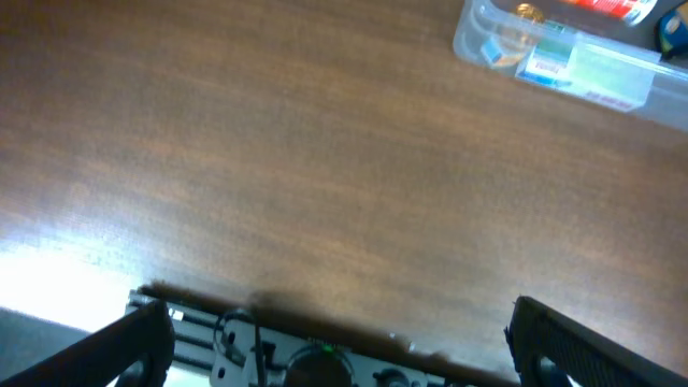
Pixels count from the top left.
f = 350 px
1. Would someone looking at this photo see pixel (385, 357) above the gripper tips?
No.
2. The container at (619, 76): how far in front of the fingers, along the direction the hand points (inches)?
9.4 inches.
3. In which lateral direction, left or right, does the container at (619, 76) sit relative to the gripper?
Right.
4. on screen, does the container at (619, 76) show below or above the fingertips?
Above.
